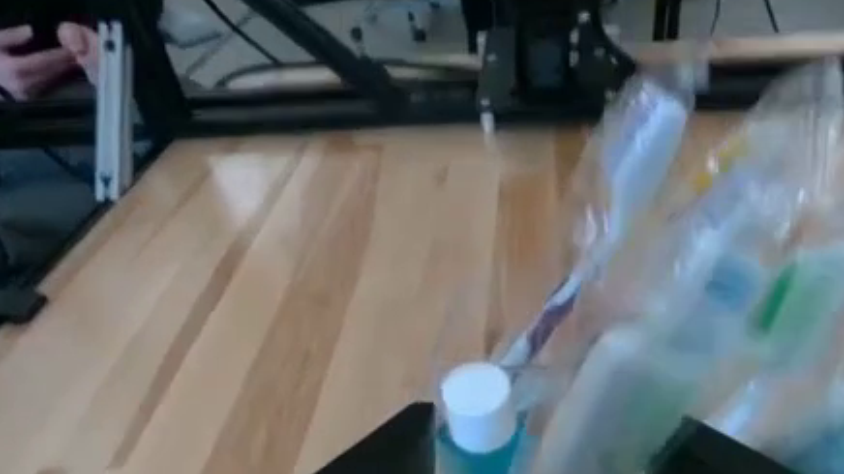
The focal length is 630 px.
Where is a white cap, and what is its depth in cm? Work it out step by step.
Position in the image: (482, 422)
Endpoints: (471, 364), (486, 450)
Span in pixels = sqrt((486 - 471)^2 + (450 - 364)^2) = 87 px
True span ≈ 2.8 cm
Distance = focal length * true span / span in pixels = 630 * 2.8 / 87 = 20.3 cm
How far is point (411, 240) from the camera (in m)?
0.433
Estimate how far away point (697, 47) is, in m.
0.631
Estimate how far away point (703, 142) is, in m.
0.504
